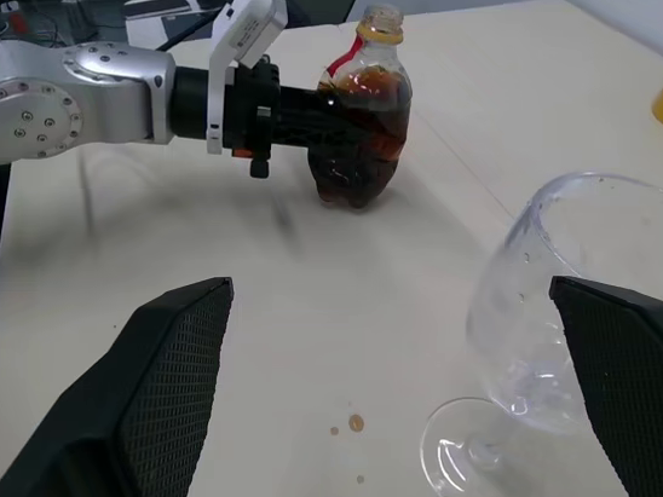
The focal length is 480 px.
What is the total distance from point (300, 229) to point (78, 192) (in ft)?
0.644

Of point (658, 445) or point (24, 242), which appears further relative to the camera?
point (24, 242)

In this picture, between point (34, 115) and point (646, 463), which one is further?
point (34, 115)

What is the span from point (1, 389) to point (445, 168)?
38.2cm

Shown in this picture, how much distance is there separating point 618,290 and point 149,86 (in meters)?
0.307

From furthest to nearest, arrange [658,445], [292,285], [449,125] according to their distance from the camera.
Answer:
[449,125], [292,285], [658,445]

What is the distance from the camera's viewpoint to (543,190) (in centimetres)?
15.3

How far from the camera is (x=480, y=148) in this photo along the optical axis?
48.0 cm

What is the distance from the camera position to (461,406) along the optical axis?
0.926 ft

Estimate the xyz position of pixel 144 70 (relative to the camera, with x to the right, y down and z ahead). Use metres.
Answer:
(-0.123, -0.117, 0.313)

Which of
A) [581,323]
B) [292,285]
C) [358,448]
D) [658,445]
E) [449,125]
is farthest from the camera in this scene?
[449,125]

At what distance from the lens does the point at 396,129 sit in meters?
0.361

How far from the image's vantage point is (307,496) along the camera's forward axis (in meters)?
0.245

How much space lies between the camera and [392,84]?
0.338 metres

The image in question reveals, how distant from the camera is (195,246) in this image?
0.365 metres

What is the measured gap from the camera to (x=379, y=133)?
14.03 inches

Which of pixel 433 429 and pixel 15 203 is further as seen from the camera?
pixel 15 203

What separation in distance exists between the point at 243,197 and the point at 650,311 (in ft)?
1.181

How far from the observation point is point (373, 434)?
0.269m

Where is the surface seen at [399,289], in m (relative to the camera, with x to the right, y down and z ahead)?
(0.049, 0.029, 0.342)

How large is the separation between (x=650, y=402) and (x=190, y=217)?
36.0cm

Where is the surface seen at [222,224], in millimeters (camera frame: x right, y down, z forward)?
(-87, -19, 383)

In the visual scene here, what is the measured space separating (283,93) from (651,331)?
29.8cm
